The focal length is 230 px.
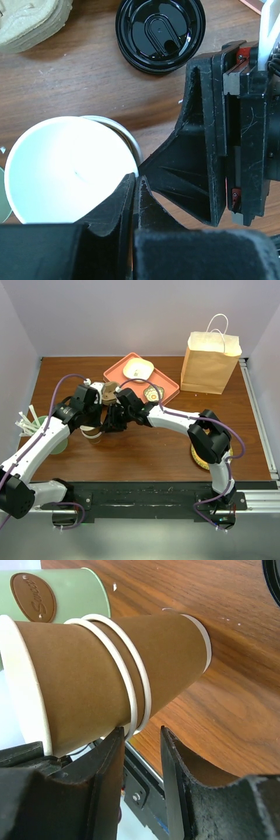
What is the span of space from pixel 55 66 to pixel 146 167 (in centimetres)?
18.3

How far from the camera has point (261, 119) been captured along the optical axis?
96 mm

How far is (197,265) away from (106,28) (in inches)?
11.21

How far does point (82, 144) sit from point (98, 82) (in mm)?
135

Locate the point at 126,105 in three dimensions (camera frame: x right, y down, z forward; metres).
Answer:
(-0.017, -0.043, 0.287)

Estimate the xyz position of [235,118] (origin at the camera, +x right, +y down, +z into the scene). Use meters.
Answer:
(0.050, -0.011, 0.117)

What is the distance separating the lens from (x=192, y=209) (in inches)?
5.95

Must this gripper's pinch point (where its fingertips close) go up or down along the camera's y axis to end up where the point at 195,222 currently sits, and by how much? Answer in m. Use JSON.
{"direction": "down", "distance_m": 0.093}

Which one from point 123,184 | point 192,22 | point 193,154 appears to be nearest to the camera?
point 123,184

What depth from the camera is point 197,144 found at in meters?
0.135

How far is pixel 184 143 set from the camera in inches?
5.53

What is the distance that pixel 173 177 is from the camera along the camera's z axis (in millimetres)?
160

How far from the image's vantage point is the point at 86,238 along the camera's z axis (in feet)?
0.125

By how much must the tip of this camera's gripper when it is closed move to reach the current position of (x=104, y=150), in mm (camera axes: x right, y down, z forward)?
(-23, -18, 13)

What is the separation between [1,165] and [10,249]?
0.307m

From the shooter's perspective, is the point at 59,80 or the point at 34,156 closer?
the point at 34,156

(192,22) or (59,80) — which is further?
(59,80)

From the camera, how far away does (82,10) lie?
0.264 meters

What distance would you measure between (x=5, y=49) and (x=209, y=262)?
0.251 metres

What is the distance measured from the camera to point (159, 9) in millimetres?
240

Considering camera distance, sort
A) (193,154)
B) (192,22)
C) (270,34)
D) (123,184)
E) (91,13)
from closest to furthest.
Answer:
(270,34) < (123,184) < (193,154) < (192,22) < (91,13)

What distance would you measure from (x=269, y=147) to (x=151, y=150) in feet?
0.649

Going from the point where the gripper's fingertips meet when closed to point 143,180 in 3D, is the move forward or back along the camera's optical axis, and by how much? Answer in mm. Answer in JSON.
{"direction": "back", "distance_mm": 19}

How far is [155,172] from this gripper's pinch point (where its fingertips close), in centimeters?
2.5

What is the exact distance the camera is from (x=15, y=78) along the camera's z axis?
10.82 inches

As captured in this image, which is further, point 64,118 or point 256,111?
point 64,118

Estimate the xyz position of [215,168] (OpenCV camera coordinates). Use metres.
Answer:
(0.040, 0.015, 0.119)
